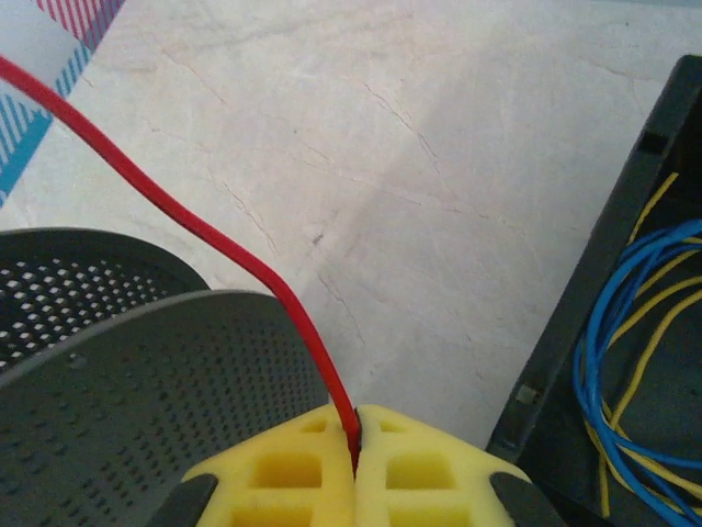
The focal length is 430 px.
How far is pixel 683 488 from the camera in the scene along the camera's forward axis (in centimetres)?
14.4

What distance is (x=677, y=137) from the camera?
0.136m

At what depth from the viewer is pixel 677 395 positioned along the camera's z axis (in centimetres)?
17.5

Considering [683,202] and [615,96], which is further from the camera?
[615,96]

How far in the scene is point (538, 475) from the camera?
184mm

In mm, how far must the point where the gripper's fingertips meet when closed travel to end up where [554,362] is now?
72

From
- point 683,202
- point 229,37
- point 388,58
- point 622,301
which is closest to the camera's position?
point 622,301

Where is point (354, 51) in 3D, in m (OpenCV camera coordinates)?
(0.006, -0.147, 0.295)

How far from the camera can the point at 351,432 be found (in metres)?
0.076

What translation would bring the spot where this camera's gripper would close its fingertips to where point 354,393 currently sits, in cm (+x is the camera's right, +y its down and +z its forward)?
(0.3, 3.3, 13.6)

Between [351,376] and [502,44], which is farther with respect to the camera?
[502,44]

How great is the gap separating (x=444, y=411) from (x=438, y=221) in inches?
3.95

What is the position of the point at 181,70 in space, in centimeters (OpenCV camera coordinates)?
(-13.6, -16.1, 35.4)

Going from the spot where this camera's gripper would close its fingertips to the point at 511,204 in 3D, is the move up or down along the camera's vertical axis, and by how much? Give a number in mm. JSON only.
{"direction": "up", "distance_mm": 67}

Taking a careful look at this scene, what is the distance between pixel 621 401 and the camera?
174 millimetres

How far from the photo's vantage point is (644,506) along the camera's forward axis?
0.551 feet

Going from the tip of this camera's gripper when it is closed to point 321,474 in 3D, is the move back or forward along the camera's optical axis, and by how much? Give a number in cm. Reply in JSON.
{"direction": "back", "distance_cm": 2.8}

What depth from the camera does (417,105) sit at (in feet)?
0.870

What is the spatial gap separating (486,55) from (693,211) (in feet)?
0.464

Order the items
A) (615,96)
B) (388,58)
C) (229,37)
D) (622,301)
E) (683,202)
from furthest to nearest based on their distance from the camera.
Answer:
1. (229,37)
2. (388,58)
3. (615,96)
4. (683,202)
5. (622,301)

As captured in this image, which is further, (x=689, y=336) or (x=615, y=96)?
(x=615, y=96)

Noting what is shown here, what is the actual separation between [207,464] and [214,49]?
35.7 centimetres

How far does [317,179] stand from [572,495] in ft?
0.695

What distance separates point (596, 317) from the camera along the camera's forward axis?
127 mm

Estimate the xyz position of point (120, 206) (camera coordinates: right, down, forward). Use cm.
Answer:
(-17.6, -4.5, 33.4)

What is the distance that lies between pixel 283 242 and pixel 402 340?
9.8cm

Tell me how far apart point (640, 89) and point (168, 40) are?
1.173 feet
